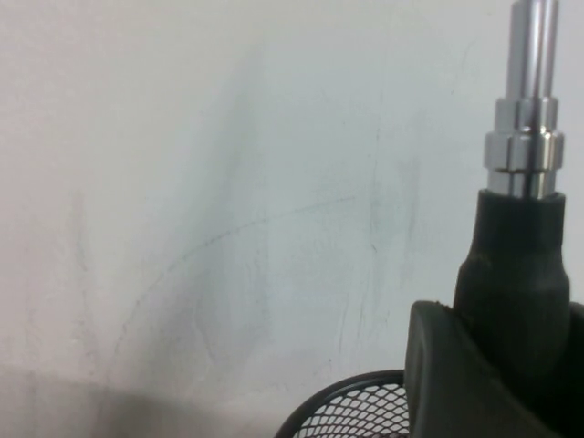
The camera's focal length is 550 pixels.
What's the depth of the spot at pixel 581,318 in this frame? Answer in centimeters. Return JSON. -> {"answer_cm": 10.4}
Please report the distance between the lens and the spot at pixel 59,60. Answer in centimeters. Return JSON. -> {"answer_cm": 22.3}
Compute the depth of the spot at pixel 563,387 in camera coordinates. Answer in centimeters. Return JSON. -> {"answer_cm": 10.5}
Is distance camera to the spot at pixel 283,126 smaller than 20 cm? Return JSON. -> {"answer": false}
Can you measure the spot at pixel 563,387 to the spot at pixel 404,52? Answer in centimeters. Return JSON. -> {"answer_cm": 18.6}
how far apart the spot at pixel 283,126 and the spot at pixel 581,318
Answer in centimeters. Return JSON. -> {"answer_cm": 17.0}
How far is the spot at pixel 234,88 from me, looking through this camera? Answer in centimeters. Return JSON. -> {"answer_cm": 23.9}
Which one is closer to the lens, the spot at pixel 526,382 or the spot at pixel 404,52, in this image? Return JSON. -> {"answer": "spot at pixel 526,382"}
